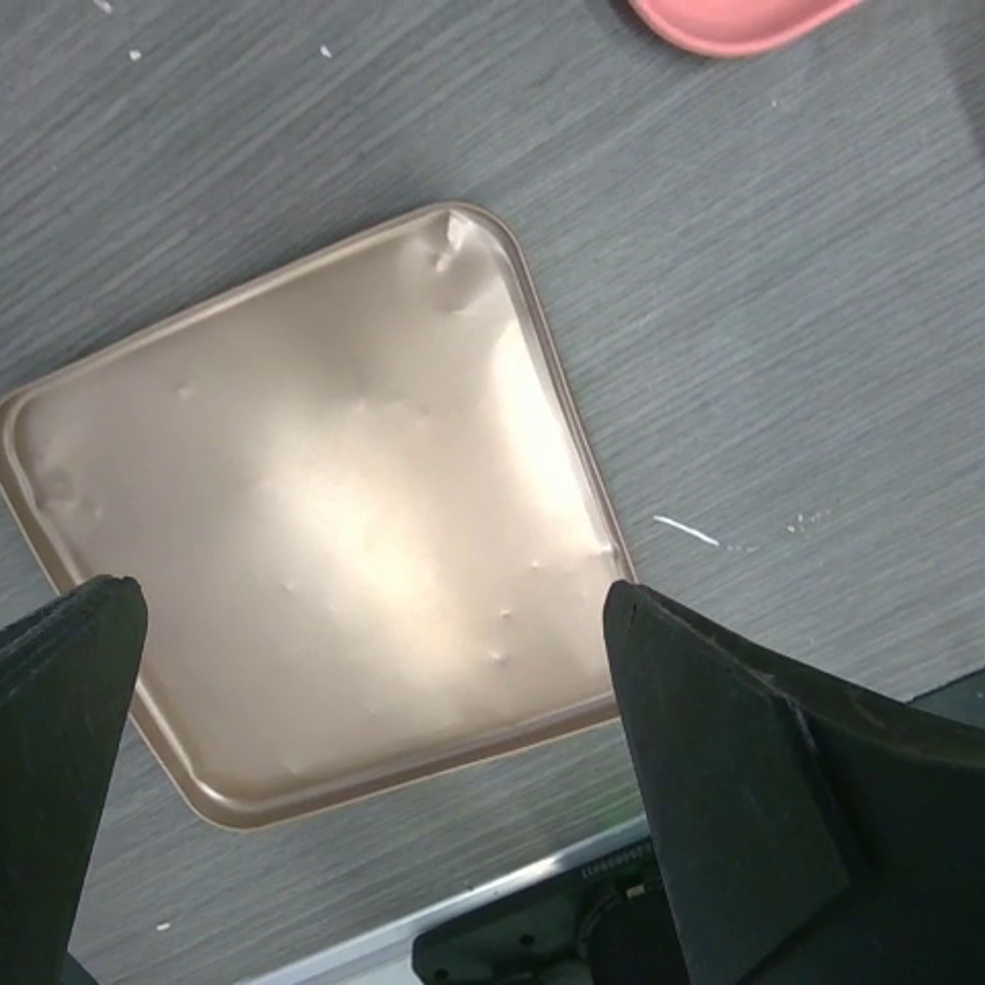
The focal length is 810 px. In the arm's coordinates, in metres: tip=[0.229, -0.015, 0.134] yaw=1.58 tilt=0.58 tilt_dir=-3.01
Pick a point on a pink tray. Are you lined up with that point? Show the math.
Pink tray: pixel (723, 29)
Going straight down, the gripper lands at: (403, 440)
Error right in the image ~ 0.086 m
Error up in the image ~ 0.118 m
Image right, in the arm's axes = (cos(yaw), sin(yaw)) = (cos(1.58), sin(1.58)) = (-0.009, 1.000)
Image up, in the arm's axes = (-sin(yaw), cos(yaw)) = (-1.000, -0.009)
Move = error right * image right + error up * image up = 0.086 * (-0.009, 1.000) + 0.118 * (-1.000, -0.009) = (-0.119, 0.085) m
New position = tip + move = (0.229, -0.015) + (-0.119, 0.085) = (0.110, 0.070) m
Distance to move = sqrt((-0.119)**2 + 0.085**2) = 0.146 m
Lined up (within 0.02 m)? 0.146 >= 0.02, so no
